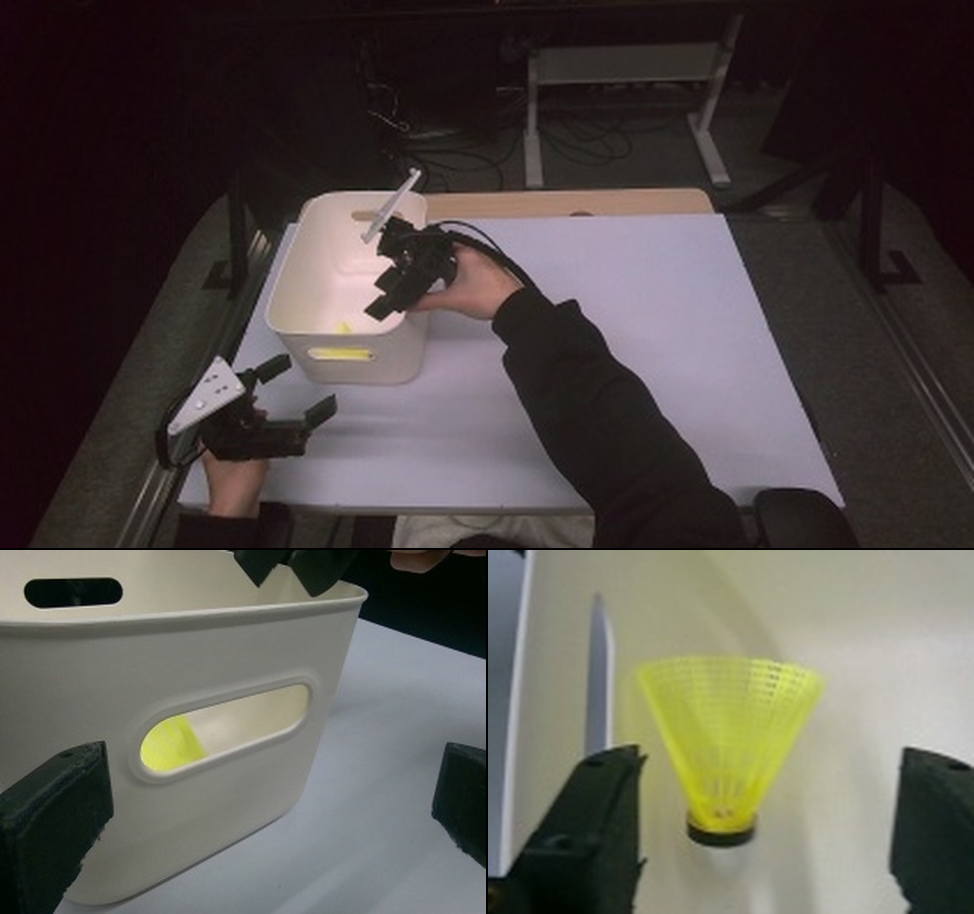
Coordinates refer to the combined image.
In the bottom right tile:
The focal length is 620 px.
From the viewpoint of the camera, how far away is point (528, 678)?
0.126 m

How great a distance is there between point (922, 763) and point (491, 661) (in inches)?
10.32

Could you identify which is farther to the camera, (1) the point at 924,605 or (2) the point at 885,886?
(1) the point at 924,605

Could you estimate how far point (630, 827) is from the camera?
89 mm

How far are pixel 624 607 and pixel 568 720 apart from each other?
0.071m

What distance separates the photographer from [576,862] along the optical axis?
6.9 cm

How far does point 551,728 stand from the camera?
5.20 inches

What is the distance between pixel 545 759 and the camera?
0.126 meters

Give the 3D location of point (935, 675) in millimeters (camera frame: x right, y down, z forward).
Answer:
(92, -25, 281)

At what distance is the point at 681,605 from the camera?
246mm

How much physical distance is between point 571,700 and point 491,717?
167 mm

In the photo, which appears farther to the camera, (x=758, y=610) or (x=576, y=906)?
(x=758, y=610)

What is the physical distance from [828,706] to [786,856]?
71 millimetres

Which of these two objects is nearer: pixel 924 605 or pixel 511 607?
pixel 924 605

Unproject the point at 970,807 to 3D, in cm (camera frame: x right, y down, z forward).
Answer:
(3.1, 1.0, 8.2)

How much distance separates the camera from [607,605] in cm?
18.9

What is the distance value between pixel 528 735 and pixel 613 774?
39 mm

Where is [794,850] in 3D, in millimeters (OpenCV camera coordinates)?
(26, 49, 251)

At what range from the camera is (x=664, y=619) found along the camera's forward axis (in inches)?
9.28

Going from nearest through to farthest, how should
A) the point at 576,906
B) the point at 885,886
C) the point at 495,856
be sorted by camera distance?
the point at 576,906, the point at 885,886, the point at 495,856

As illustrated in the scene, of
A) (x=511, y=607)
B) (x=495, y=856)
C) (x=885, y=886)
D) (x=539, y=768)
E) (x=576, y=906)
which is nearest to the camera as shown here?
(x=576, y=906)

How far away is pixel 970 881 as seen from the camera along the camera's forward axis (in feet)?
0.256

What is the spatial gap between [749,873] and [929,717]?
4.11 inches
